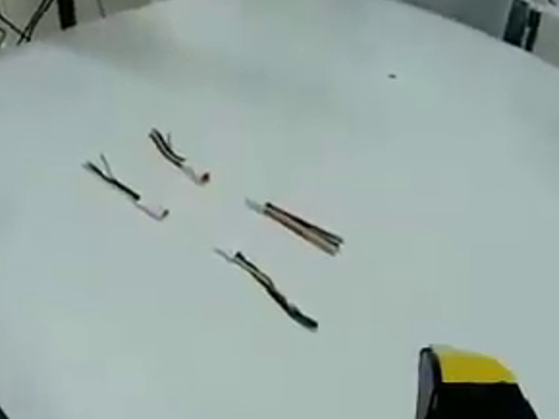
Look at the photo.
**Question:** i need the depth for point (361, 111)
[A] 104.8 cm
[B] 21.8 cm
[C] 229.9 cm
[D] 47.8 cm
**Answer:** D

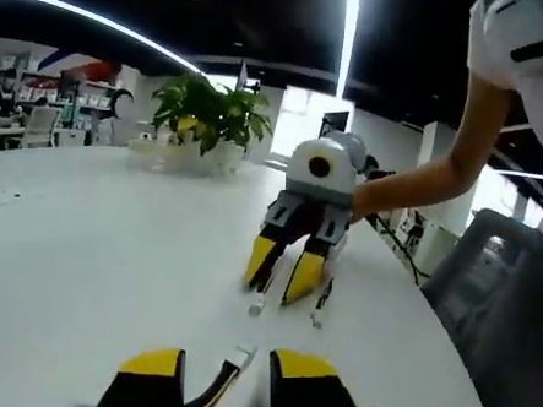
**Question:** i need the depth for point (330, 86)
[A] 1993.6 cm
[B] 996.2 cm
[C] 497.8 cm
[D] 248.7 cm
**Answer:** C

